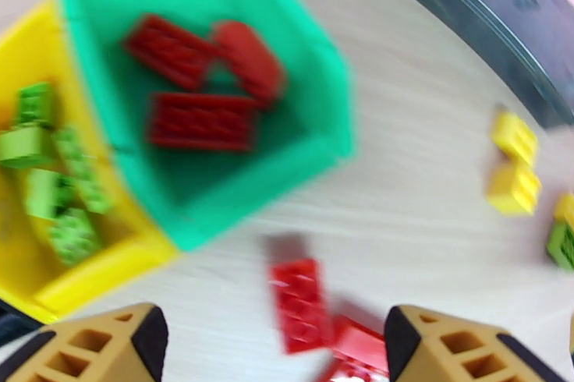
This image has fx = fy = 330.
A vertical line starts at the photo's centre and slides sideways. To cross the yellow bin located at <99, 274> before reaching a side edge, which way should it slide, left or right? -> left
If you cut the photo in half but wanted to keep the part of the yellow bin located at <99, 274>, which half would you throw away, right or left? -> right
